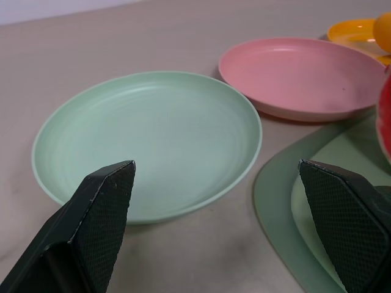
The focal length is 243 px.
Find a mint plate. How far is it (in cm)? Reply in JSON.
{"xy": [147, 140], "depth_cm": 23.0}
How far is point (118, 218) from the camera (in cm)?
8.2
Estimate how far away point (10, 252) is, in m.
0.157
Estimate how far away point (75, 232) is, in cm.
5.8
